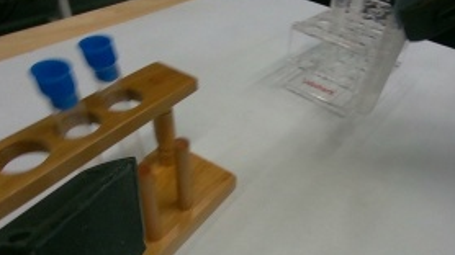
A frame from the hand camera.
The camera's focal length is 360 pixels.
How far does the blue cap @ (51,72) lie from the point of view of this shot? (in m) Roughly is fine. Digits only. 0.15
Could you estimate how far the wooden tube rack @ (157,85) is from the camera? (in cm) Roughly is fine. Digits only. 22
